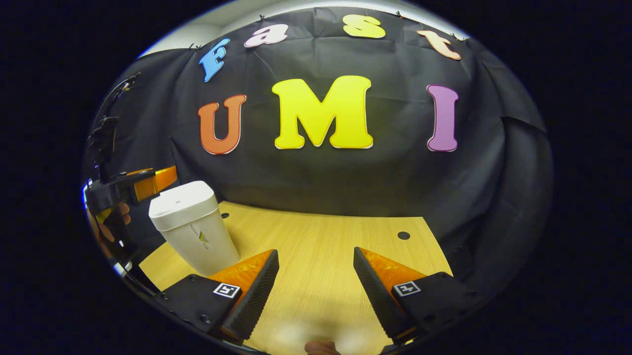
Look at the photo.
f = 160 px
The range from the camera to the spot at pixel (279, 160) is 60.2 centimeters.
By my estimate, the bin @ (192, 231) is 27.7 centimeters from the camera.
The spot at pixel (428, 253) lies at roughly 42.0 centimeters from the camera.
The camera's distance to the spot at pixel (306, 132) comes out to 53.3 centimeters.
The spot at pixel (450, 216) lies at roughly 56.4 centimeters from the camera.
